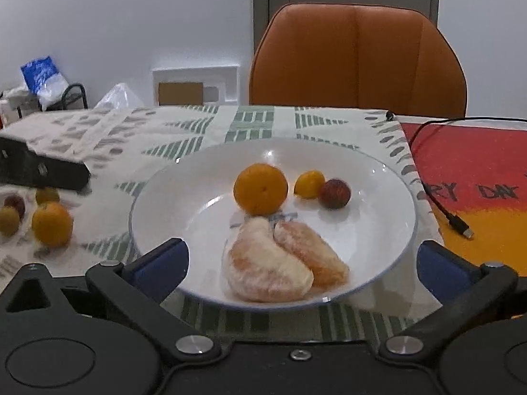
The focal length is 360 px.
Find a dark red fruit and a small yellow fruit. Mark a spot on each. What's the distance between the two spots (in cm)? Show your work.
Dark red fruit: at (335, 193), depth: about 29.5 cm
Small yellow fruit: at (308, 184), depth: about 30.2 cm
Gap in the image plane: about 2.3 cm
Depth gap = 30.2 - 29.5 = 0.7 cm
Straight-line distance = sqrt(gap in the image plane^2 + depth gap^2) = sqrt(2.3^2 + 0.7^2) = 2.4 cm
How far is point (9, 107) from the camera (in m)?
1.61
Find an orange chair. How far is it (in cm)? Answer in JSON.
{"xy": [358, 61], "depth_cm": 79.0}
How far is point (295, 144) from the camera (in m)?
0.34
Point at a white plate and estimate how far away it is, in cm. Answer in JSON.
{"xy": [391, 195], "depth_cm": 27.0}
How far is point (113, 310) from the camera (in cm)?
6.6
